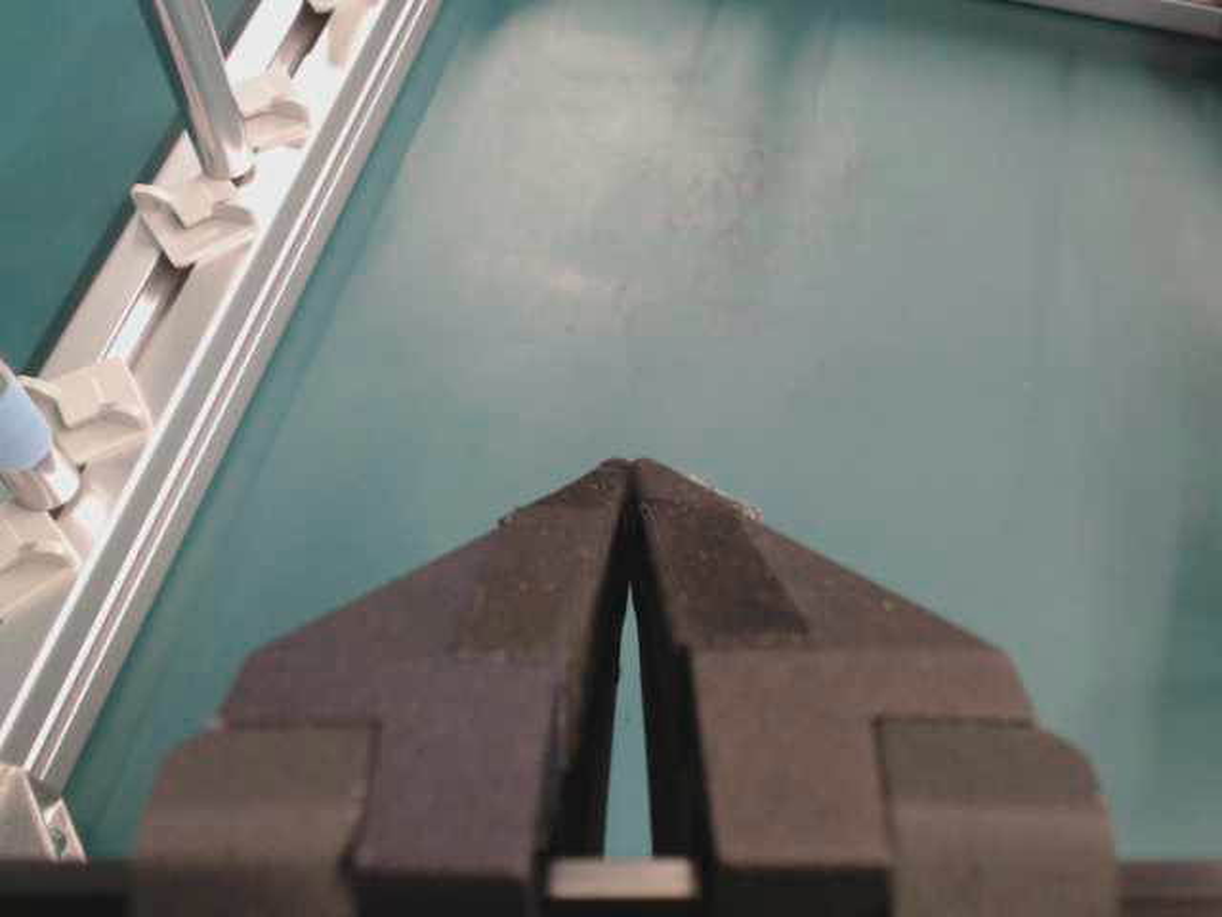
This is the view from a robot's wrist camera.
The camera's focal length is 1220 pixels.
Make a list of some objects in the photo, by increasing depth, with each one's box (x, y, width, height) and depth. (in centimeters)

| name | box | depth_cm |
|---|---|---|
| white plastic clip | [21, 359, 128, 107] | 22.4 |
| metal rod | [139, 0, 115, 180] | 22.7 |
| silver metal rail | [0, 0, 441, 791] | 23.9 |
| white plastic clip | [132, 176, 124, 93] | 24.9 |
| white plastic clip | [235, 65, 76, 86] | 26.6 |

